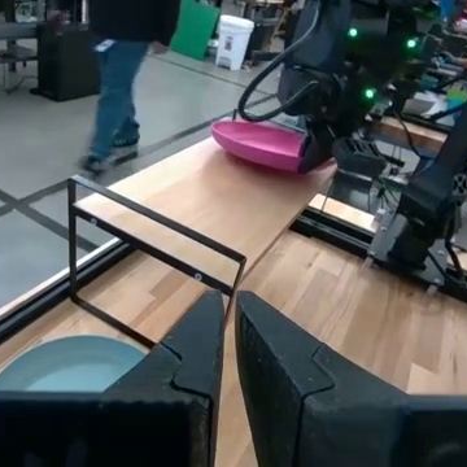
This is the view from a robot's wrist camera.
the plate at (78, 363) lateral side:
Left
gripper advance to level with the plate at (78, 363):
28.3 cm
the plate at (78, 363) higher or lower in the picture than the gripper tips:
Lower
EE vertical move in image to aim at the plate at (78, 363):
Down
